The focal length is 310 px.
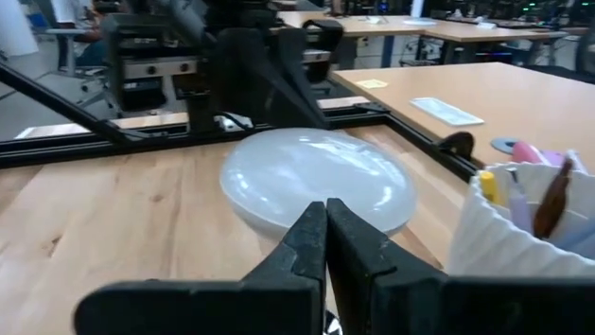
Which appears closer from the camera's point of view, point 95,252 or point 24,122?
point 95,252

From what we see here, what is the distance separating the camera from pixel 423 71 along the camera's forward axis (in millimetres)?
1047

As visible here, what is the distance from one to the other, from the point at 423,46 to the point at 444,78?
2.672m

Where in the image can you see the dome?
(316,178)

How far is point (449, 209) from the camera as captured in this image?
0.384 m

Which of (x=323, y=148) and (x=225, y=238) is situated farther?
(x=225, y=238)

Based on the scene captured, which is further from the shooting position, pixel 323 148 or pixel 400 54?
pixel 400 54

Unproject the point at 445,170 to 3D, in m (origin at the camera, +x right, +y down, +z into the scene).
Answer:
(0.225, 0.005, 0.464)

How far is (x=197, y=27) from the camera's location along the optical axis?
7.37 inches

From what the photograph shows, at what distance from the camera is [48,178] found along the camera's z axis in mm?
450

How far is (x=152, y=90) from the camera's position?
0.194 m

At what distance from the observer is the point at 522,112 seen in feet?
2.277

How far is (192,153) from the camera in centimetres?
51.8

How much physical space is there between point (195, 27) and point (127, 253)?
0.836ft

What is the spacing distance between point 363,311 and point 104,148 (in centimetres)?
55.6

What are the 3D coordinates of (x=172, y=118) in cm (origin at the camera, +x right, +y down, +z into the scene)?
(-26.3, -10.3, 64.1)

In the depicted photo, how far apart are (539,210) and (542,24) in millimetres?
3006

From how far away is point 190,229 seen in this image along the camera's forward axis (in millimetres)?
357
